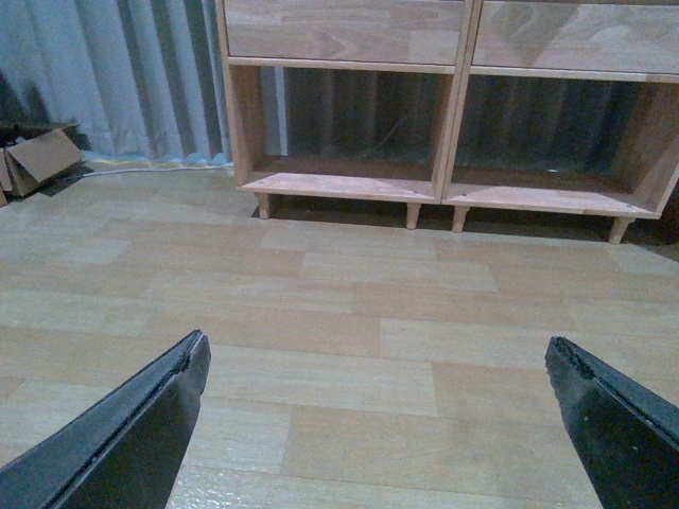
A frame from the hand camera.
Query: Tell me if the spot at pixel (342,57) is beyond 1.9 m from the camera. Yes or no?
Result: No
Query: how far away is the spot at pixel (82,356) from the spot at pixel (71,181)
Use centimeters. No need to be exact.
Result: 98 cm
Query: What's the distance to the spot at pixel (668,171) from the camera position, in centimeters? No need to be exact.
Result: 110 cm
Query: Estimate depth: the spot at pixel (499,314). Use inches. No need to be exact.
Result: 37 in
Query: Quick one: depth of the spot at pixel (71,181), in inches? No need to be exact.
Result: 60 in
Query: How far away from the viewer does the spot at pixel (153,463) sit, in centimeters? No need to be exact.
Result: 8 cm
